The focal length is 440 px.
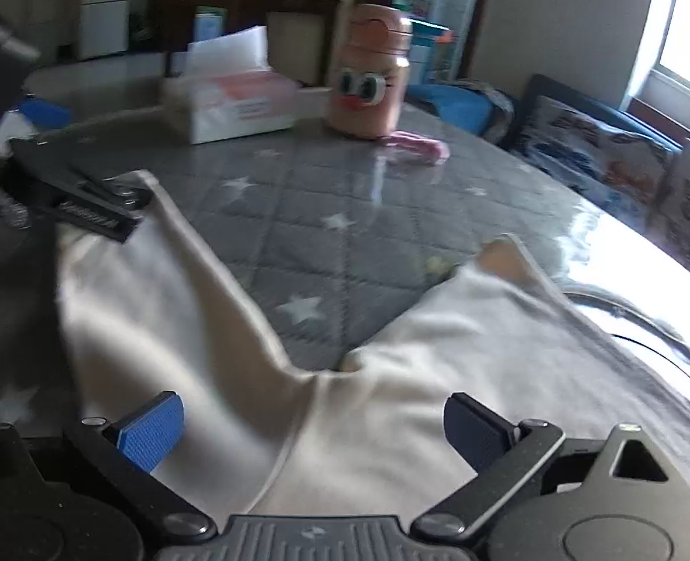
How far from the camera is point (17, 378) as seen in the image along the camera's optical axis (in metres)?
0.160

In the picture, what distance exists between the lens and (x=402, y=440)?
0.180m

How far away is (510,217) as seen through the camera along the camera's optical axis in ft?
1.300

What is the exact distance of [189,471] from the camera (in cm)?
15.0

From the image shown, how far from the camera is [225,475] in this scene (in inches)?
5.96

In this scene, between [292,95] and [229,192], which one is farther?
[292,95]

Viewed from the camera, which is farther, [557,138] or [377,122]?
[557,138]

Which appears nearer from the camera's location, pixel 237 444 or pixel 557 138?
pixel 237 444

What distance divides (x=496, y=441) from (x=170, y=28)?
442.0 cm

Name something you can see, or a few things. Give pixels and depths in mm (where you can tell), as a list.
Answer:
- grey quilted cover (313, 215): 321 mm
- pink cord (422, 147)
- tissue box (234, 106): 389 mm
- cream trousers (208, 332): 201 mm
- peach-coloured cartoon-face bottle (369, 80): 427 mm

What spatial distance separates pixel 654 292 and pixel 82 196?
1.572 feet

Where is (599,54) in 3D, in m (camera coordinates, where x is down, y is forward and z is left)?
(-0.994, 1.494, -1.141)

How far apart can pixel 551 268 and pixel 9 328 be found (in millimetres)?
385

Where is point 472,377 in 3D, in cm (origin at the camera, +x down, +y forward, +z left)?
(5.1, 22.0, -6.8)

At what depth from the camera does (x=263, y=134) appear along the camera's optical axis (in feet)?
1.421

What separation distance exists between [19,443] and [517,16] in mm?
2250

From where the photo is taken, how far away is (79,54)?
328.0 cm

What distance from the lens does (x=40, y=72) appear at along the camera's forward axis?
306.0 centimetres
